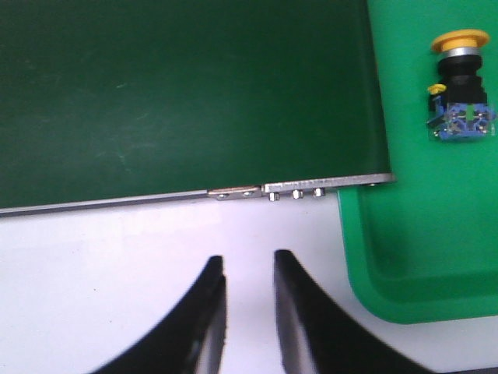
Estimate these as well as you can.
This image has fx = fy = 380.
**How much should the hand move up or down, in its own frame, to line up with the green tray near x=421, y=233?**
6.9 cm down

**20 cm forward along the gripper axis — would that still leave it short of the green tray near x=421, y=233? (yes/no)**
No

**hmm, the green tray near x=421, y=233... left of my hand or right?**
Right

